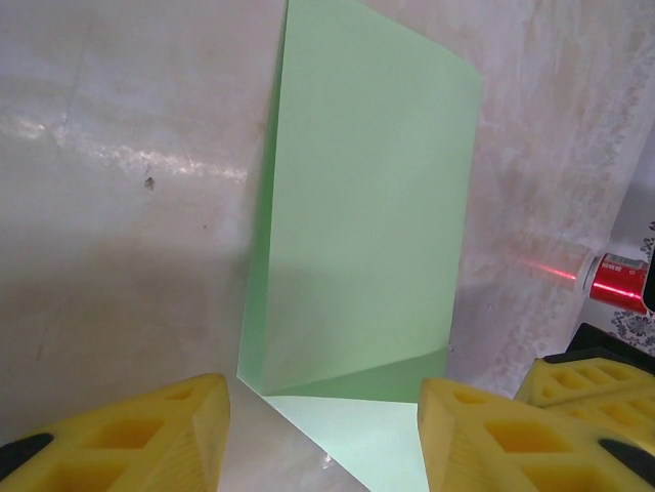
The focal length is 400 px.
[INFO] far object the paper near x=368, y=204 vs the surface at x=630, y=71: surface at x=630, y=71
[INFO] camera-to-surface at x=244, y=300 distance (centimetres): 10
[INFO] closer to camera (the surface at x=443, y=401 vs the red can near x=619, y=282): surface at x=443, y=401
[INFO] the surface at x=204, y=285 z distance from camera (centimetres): 9
